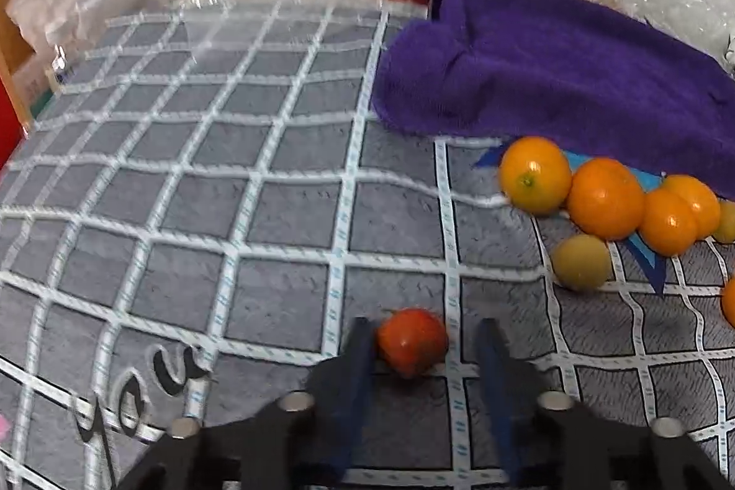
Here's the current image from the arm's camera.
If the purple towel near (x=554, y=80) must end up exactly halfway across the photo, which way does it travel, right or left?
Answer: Left.
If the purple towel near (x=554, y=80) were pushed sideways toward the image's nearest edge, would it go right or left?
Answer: Right.
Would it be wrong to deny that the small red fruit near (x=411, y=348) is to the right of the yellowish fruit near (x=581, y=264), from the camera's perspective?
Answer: No.
